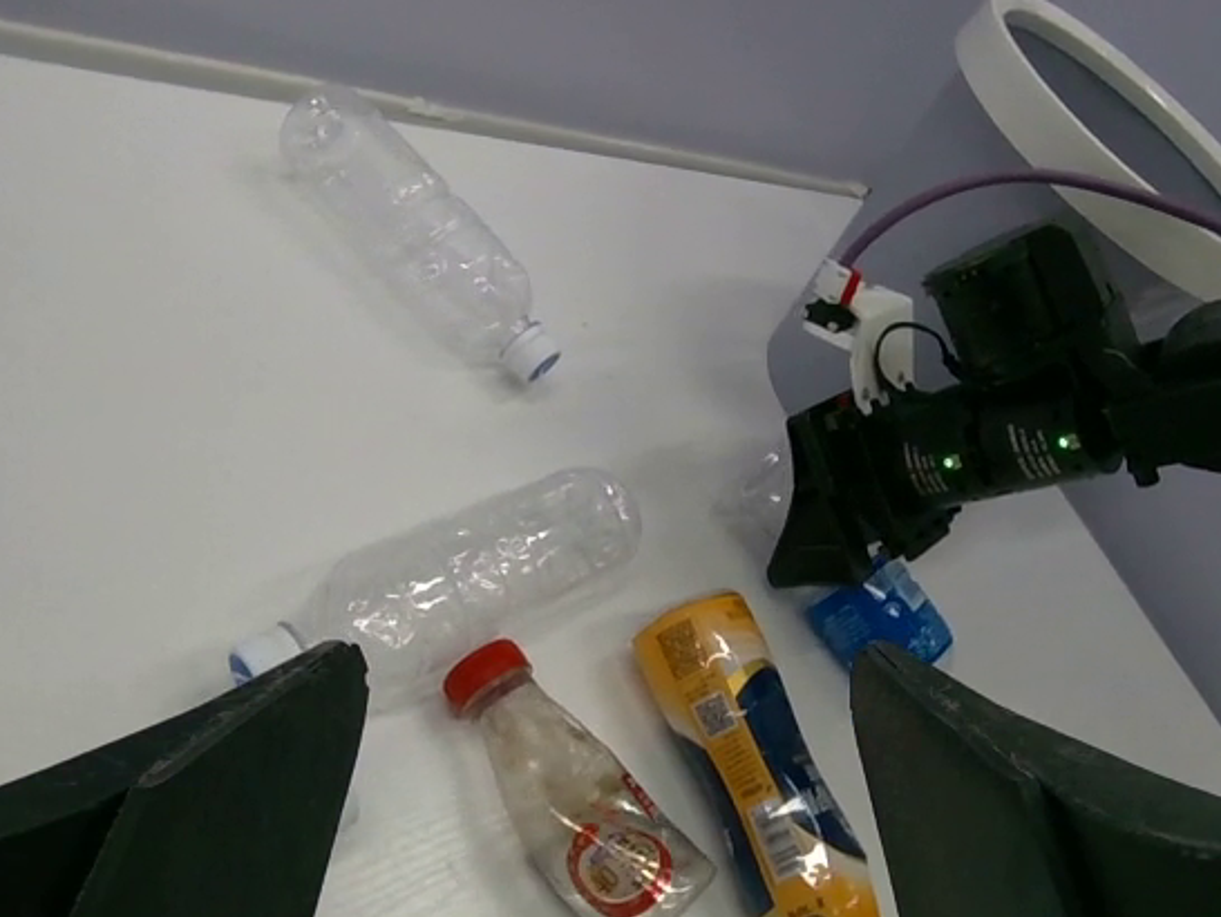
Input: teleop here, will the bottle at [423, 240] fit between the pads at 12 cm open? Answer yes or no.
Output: Yes.
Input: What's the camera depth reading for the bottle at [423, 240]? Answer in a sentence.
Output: In camera coordinates, the bottle at [423, 240] has a depth of 53.0 cm.
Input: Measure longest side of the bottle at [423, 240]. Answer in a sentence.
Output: The longest measurement of the bottle at [423, 240] is around 22.2 cm.
